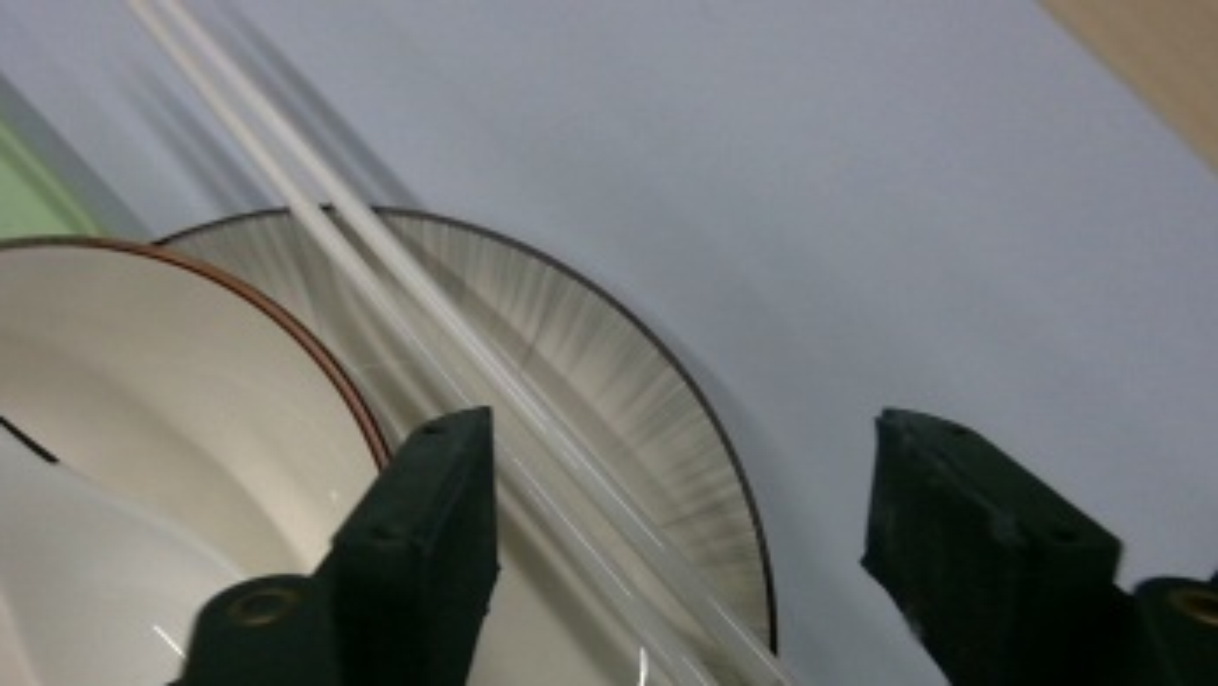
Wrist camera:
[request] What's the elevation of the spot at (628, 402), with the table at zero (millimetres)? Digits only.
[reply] 24
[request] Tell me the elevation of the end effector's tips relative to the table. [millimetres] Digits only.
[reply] 78
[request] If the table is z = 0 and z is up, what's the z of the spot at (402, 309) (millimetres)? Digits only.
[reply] 23
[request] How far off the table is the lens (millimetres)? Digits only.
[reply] 189
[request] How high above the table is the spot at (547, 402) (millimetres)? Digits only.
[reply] 17
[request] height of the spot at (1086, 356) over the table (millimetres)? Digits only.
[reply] 0
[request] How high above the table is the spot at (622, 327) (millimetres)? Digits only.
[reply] 30
